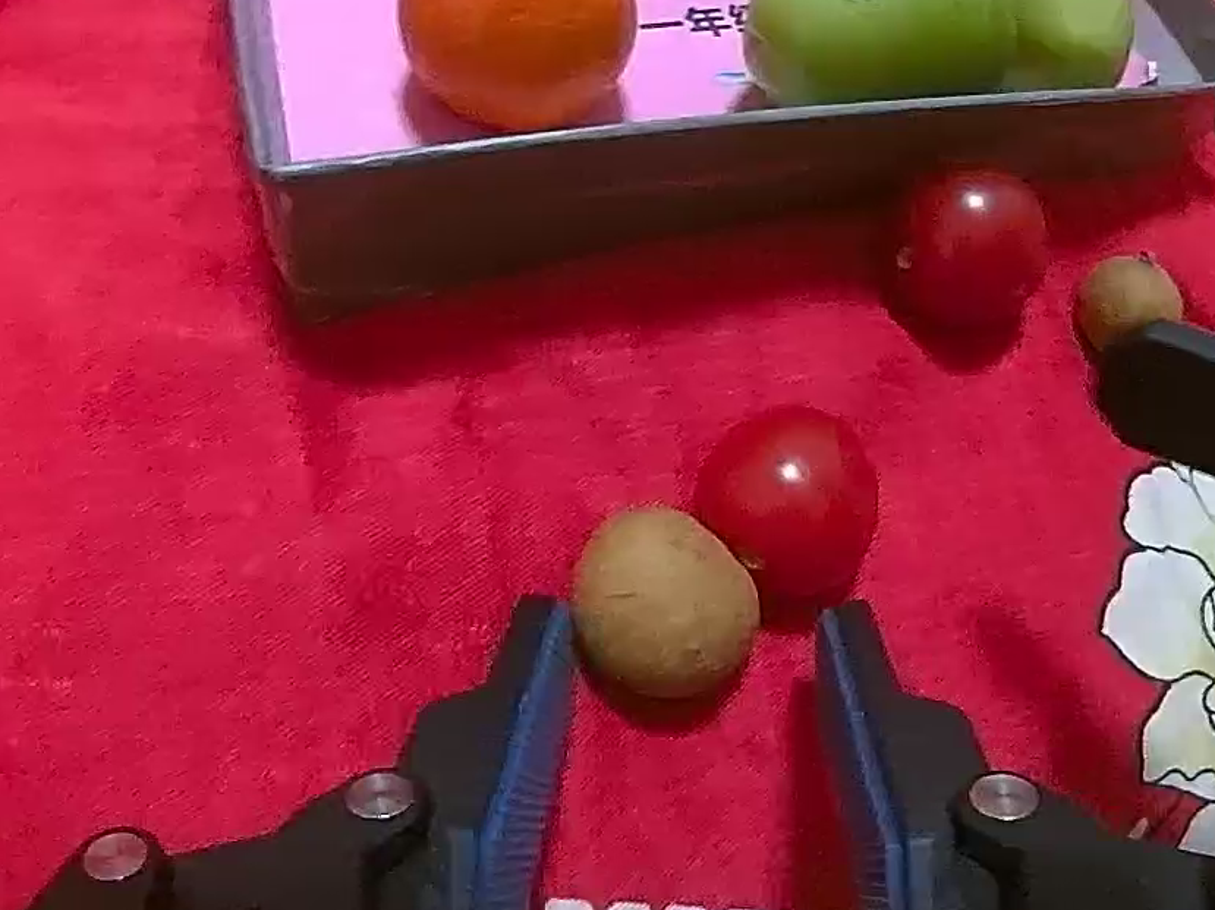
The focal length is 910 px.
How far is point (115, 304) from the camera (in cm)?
12.4
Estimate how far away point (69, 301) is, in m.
0.122
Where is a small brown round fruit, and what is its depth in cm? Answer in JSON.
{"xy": [667, 614], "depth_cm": 12.0}
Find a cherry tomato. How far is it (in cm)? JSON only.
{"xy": [790, 482], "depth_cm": 13.2}
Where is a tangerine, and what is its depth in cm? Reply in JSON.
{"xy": [513, 6], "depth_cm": 12.9}
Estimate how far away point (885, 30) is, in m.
0.142
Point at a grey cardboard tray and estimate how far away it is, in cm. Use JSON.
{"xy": [358, 230], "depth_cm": 12.3}
